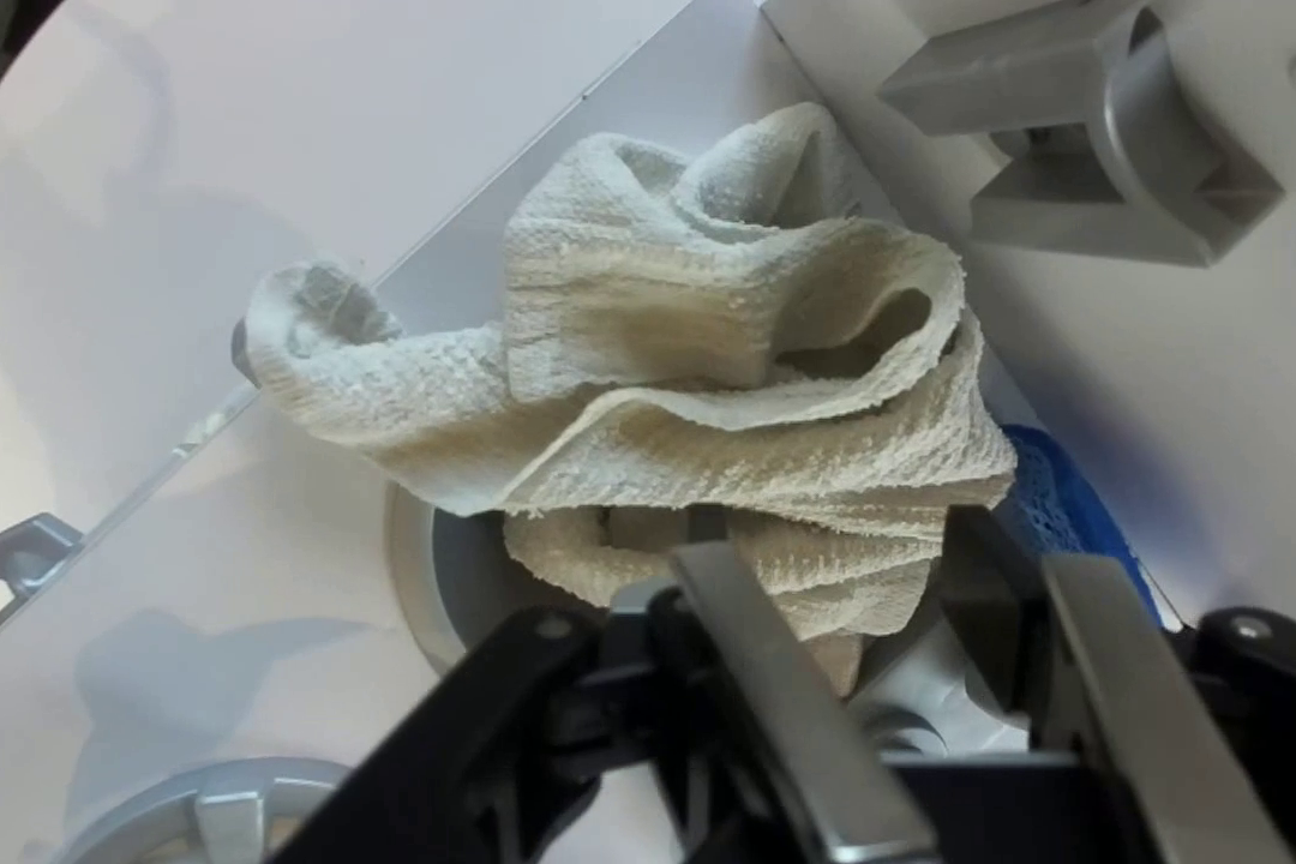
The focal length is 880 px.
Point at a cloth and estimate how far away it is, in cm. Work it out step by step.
Pixel: (727, 358)
Edges: (449, 511), (961, 289)
Span in the image = √((961 - 449)² + (511 - 289)²) = 558 px
Actual span ≈ 14.1 cm
Depth = focal length · actual span / span in the image = 880 · 14.1 / 558 = 22.2 cm
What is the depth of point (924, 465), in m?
0.23
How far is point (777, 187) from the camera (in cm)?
24.0
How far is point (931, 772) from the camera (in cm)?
8.6
